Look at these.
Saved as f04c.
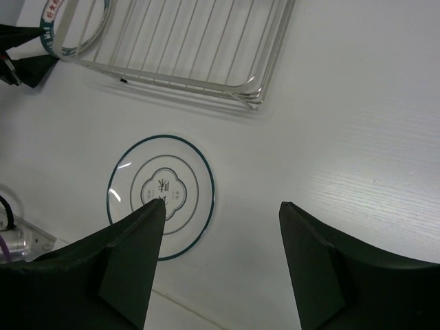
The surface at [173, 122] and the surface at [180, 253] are 19.4cm apart.
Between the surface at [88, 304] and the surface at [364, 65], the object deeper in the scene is the surface at [364, 65].
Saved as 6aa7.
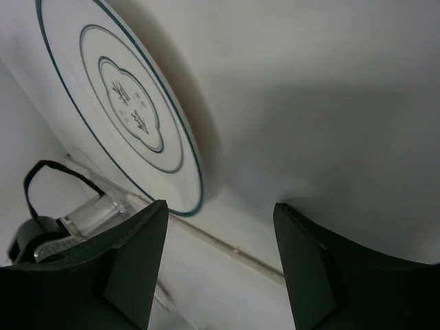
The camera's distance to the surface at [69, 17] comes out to 17.3cm.
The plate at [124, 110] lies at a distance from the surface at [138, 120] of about 1.8cm.
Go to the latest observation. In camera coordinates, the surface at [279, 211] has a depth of 13.7cm.
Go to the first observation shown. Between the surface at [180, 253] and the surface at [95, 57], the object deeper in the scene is the surface at [95, 57].
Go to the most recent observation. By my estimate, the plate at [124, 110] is 20.8cm from the camera.
